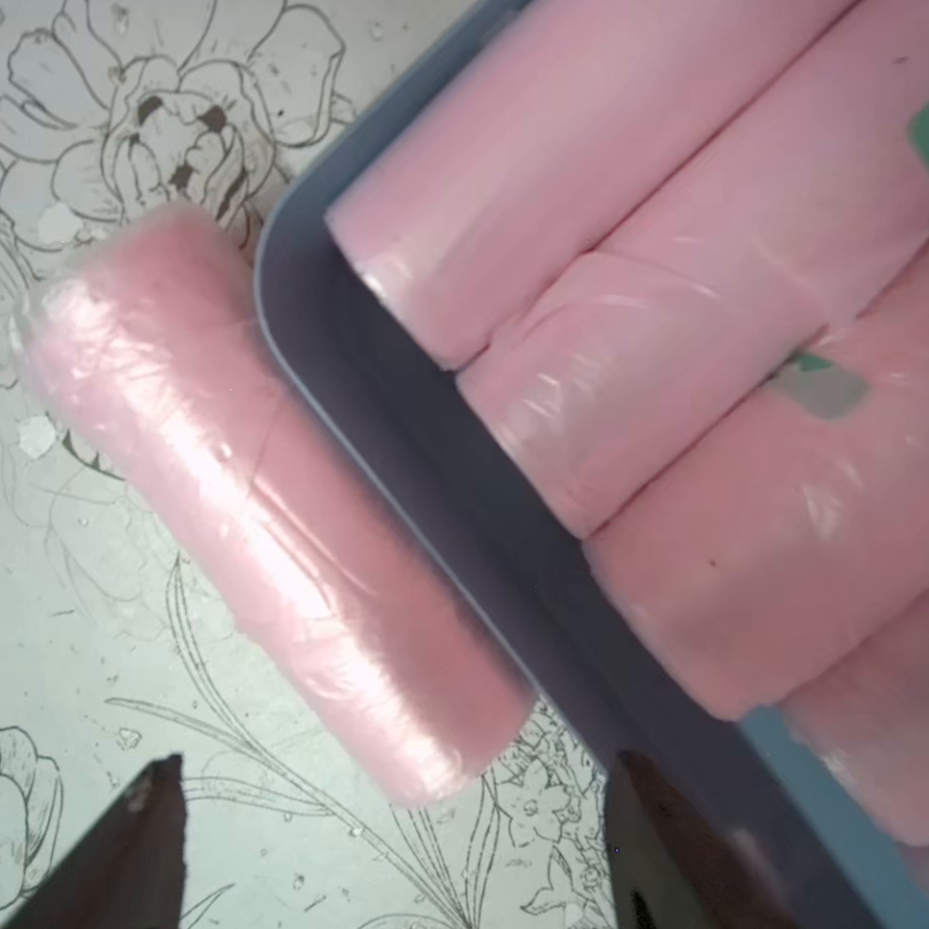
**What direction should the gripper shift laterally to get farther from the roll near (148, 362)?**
right

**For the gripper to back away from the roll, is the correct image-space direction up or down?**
down

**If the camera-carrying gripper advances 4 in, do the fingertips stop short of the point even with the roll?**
no

